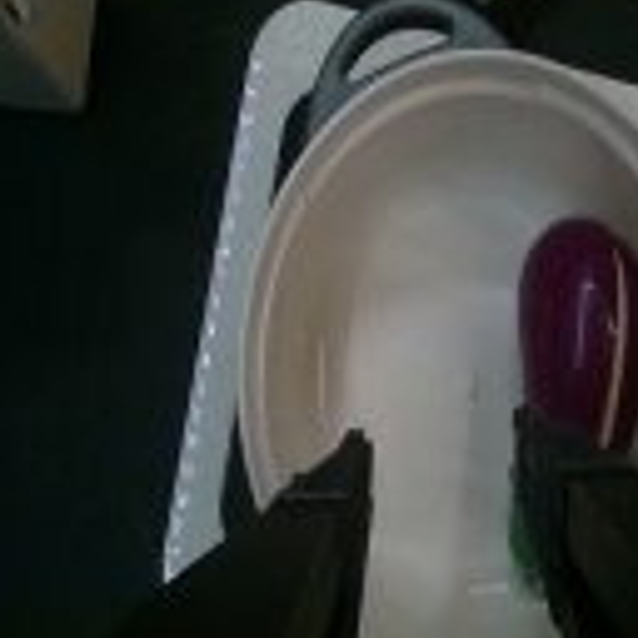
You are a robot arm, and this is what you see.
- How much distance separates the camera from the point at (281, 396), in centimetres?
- 19.8 centimetres
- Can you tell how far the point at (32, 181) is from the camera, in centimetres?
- 28.2 centimetres
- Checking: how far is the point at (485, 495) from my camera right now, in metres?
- 0.223 metres
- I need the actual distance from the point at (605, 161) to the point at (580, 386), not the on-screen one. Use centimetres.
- 4.3 centimetres
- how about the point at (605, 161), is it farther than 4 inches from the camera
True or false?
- true
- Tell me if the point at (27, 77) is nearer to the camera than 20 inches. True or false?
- true
